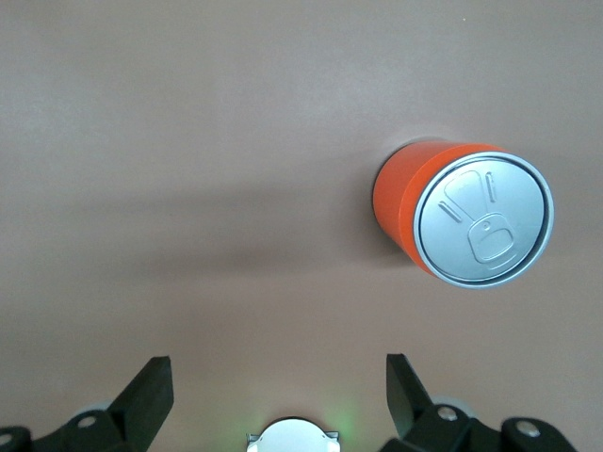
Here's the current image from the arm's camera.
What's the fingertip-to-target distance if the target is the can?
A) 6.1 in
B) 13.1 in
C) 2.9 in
B
